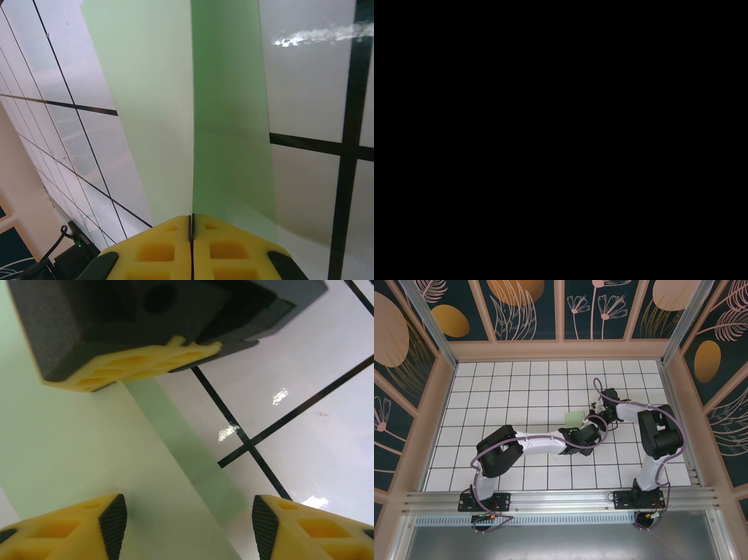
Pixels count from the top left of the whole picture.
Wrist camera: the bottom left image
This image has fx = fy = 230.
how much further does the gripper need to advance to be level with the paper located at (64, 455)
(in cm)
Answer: 3.2
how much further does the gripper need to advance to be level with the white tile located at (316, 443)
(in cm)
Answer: 3.4
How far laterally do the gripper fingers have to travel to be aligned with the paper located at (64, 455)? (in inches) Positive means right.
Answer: -2.6
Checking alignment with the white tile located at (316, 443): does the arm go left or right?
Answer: right
